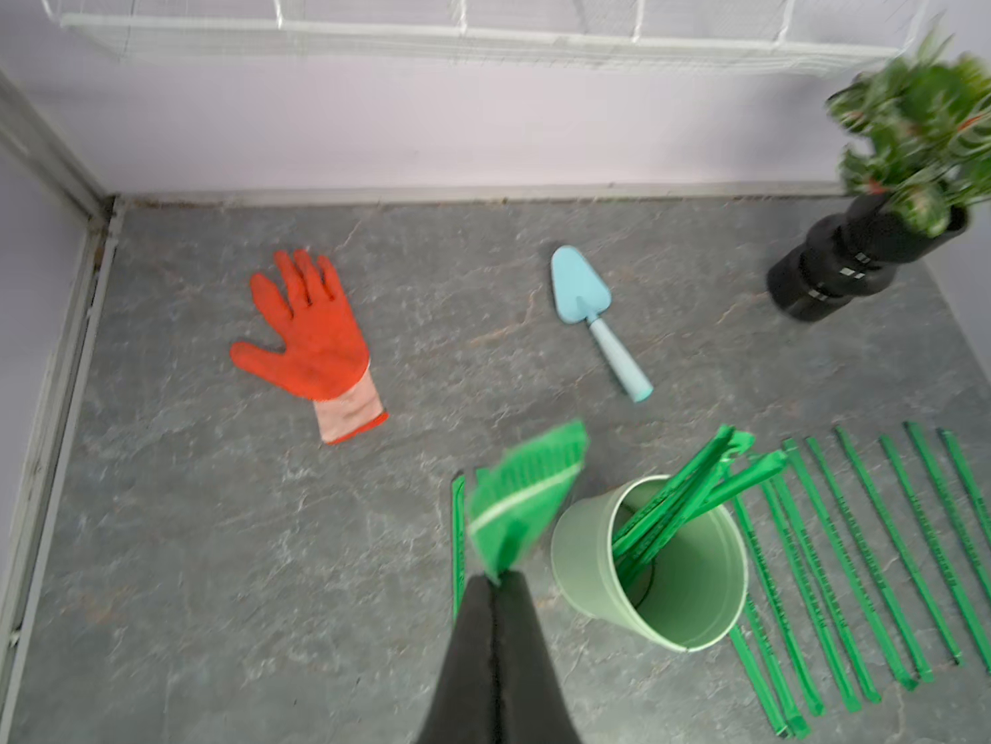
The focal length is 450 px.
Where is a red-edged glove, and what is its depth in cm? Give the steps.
Pixel: (320, 369)
Endpoints: (268, 278), (336, 442)
Span in the image = sqrt((336 - 268)^2 + (442 - 278)^2) = 178 px
True span: about 19.9 cm
Distance = focal length * true span / span in the image = 450 * 19.9 / 178 = 50.3 cm
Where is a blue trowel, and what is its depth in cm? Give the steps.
Pixel: (583, 296)
Endpoints: (552, 257), (648, 395)
Span in the image = sqrt((648 - 552)^2 + (395 - 257)^2) = 168 px
True span: about 19.7 cm
Distance = focal length * true span / span in the image = 450 * 19.7 / 168 = 52.8 cm
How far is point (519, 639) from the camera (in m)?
0.074
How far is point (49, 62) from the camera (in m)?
0.426
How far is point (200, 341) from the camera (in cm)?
49.7
